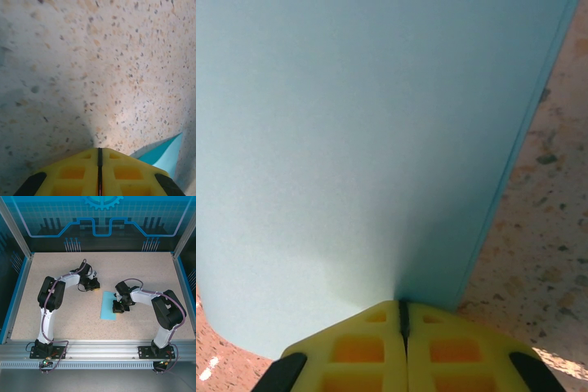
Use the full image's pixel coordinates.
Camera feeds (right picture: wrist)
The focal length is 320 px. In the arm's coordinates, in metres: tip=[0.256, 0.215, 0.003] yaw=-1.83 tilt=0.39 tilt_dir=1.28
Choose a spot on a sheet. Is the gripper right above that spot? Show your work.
Sheet: pixel (344, 147)
Where the gripper would land: (407, 317)
Gap right in the image ≈ -0.015 m
Gap up in the image ≈ 0.050 m
Image right, in the arm's axes = (cos(yaw), sin(yaw)) = (cos(-1.83), sin(-1.83)) = (-0.256, -0.967)
Image up, in the arm's axes = (-sin(yaw), cos(yaw)) = (0.967, -0.256)
Move = gap right × image right + gap up × image up = -0.015 × (-0.256, -0.967) + 0.050 × (0.967, -0.256) = (0.052, 0.002) m
Goal = tip + move = (0.256, 0.215) + (0.052, 0.002) = (0.308, 0.217) m
Distance to move = √(0.052² + 0.002²) = 0.052 m
Lined up (within 0.02 m)? 0.052 ≥ 0.02, so no
